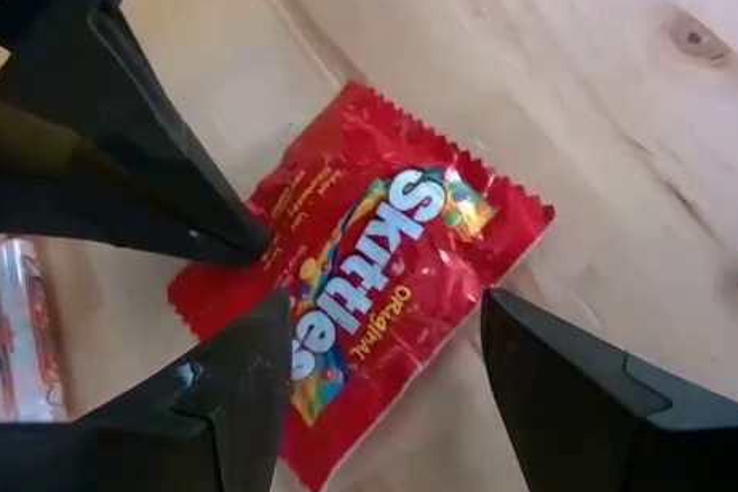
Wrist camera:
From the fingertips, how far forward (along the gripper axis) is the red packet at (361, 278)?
2.3 centimetres
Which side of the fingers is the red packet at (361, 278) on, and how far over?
left by 0.8 centimetres
